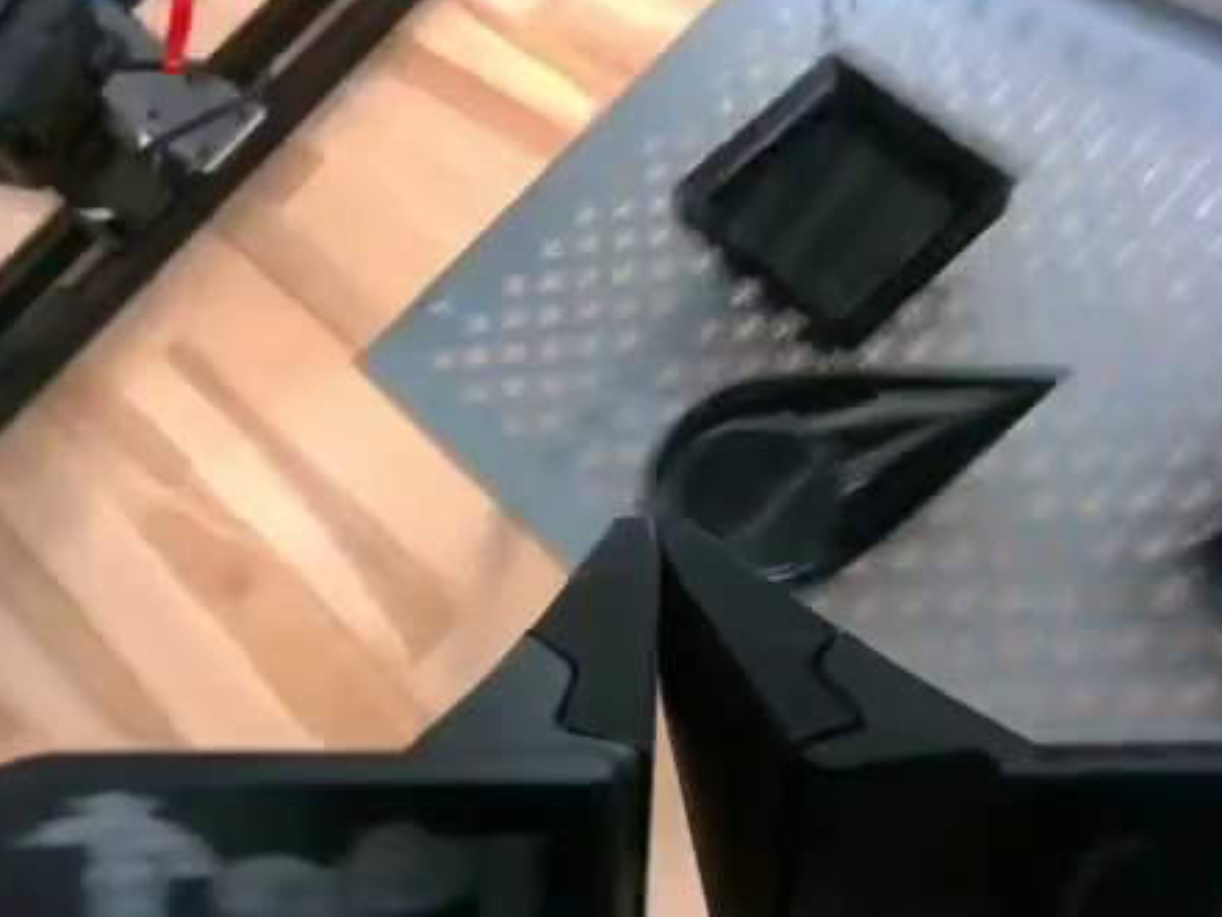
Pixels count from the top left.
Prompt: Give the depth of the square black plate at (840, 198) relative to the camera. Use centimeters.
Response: approximately 24.1 cm

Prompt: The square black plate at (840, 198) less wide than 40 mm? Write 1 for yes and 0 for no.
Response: 0

